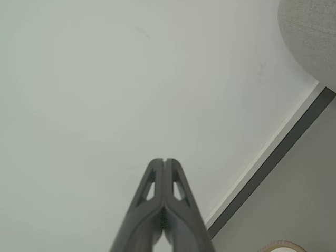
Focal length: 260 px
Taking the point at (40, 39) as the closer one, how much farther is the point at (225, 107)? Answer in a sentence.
Depth difference is 107 mm.
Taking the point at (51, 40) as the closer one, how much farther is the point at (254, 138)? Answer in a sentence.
Depth difference is 153 mm.
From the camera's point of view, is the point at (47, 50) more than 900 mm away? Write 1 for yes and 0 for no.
0
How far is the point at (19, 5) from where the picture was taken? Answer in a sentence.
I'd estimate 498 mm.
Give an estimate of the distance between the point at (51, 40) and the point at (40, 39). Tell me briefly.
Looks like 22 mm.
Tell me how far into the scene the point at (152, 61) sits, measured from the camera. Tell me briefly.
Maybe 570 mm.
